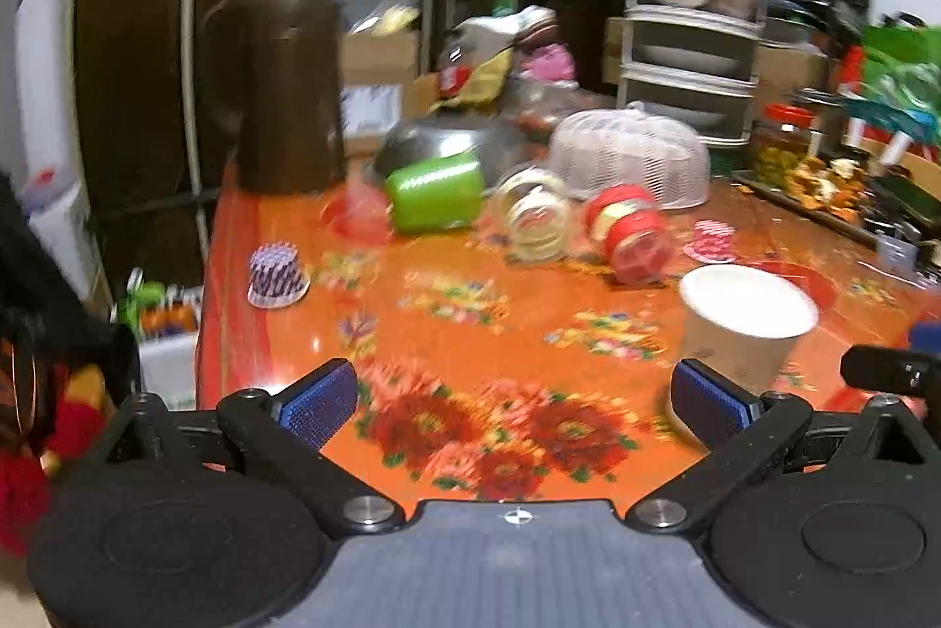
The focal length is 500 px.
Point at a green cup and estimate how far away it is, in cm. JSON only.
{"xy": [434, 194], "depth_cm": 46.5}
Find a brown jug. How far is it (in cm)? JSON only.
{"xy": [272, 50], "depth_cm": 50.8}
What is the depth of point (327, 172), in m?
0.605
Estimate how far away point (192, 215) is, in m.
1.068
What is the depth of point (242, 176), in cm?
57.2
